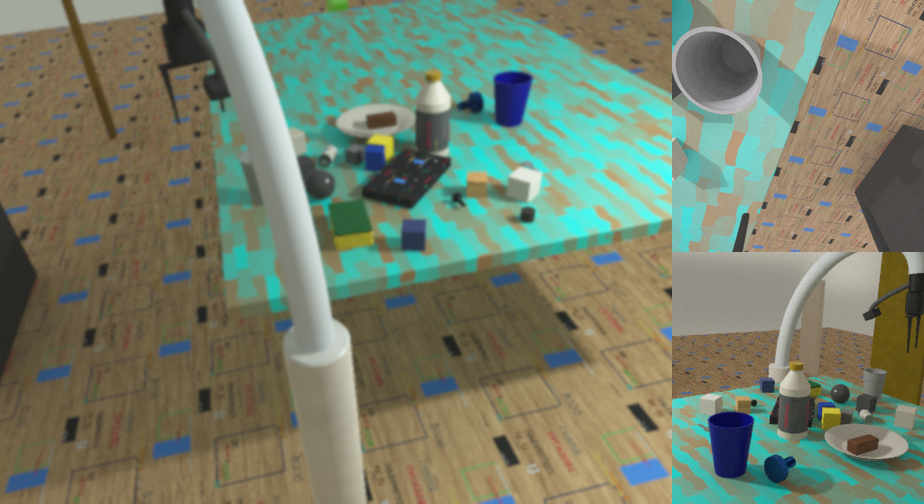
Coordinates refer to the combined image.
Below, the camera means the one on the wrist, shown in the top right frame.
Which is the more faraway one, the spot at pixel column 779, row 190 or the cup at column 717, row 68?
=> The spot at pixel column 779, row 190.
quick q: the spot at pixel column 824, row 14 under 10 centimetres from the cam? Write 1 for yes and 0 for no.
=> 0
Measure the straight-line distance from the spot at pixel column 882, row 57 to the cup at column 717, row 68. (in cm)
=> 83.2 centimetres.
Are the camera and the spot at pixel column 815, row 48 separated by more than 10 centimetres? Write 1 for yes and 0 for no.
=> 1
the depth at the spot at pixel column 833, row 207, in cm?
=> 137.9 centimetres.
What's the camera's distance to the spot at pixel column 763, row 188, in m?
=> 0.341 metres.
